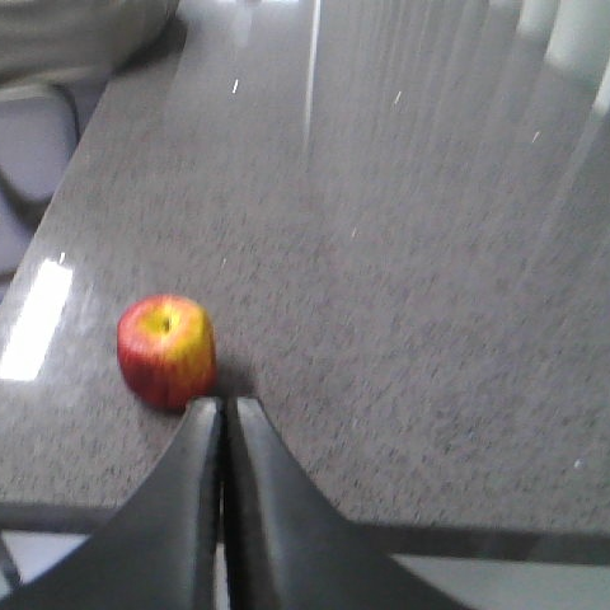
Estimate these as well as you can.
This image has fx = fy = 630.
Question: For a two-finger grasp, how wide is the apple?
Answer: About 6.5 centimetres.

